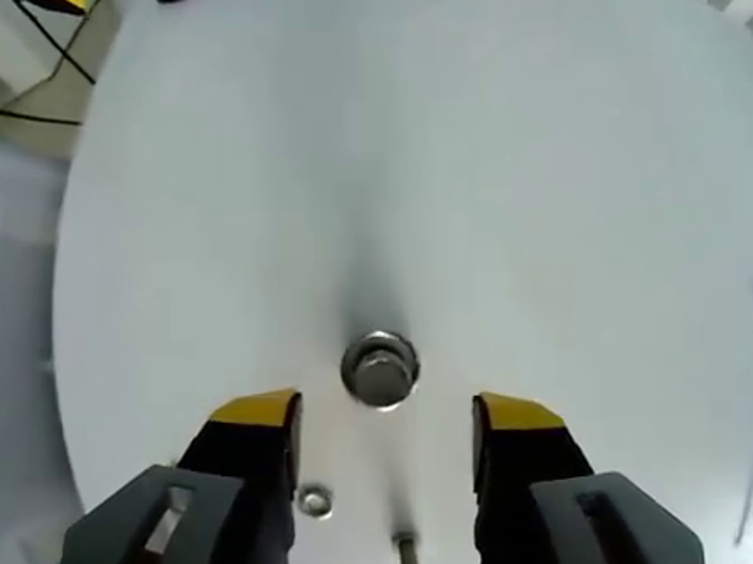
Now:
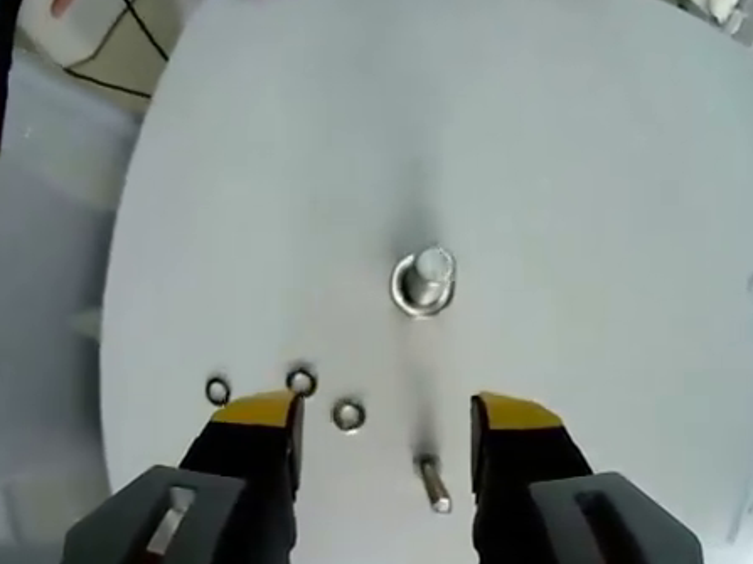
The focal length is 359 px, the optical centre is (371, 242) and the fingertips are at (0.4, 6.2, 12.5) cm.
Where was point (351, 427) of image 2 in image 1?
[321, 513]
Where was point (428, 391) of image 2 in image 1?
[401, 469]
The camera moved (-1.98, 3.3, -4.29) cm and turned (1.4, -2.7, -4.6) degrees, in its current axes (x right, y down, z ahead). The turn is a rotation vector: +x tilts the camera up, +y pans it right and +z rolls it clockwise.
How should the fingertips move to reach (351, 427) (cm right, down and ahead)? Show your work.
In image 1: (321, 513)
Lens distortion: too large to triangulate
Depth ~ 18.6 cm
Right of the camera ~ -1.1 cm
Down from the camera ~ 10.6 cm
From the fingertips = (right, down, depth) - fingertips = (-1.1, 10.6, 18.6) - (0.4, 6.2, 12.5) = (-1.5, 4.4, 6.1) cm
Between the fingers? no
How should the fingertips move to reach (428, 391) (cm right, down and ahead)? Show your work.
In image 1: (401, 469)
Lens distortion: too large to triangulate
Depth ~ 19.1 cm
Right of the camera ~ 3.3 cm
Down from the camera ~ 8.5 cm
From the fingertips = (right, down, depth) - fingertips = (3.3, 8.5, 19.1) - (0.4, 6.2, 12.5) = (2.9, 2.3, 6.6) cm
Between the fingers? no
